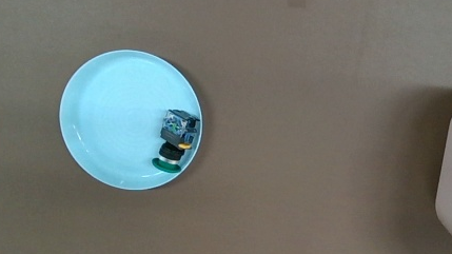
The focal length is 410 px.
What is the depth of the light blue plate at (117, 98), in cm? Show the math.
True span ≈ 18.3 cm
Edge pixels: (131, 51), (131, 189)
Span in pixels = 189 − 51 = 138 px
Depth = focal length × true span ÷ span in pixels = 410 × 18.3 ÷ 138 = 54.4 cm
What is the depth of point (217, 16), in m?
0.525
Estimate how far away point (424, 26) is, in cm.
53.5
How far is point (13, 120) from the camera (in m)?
0.545
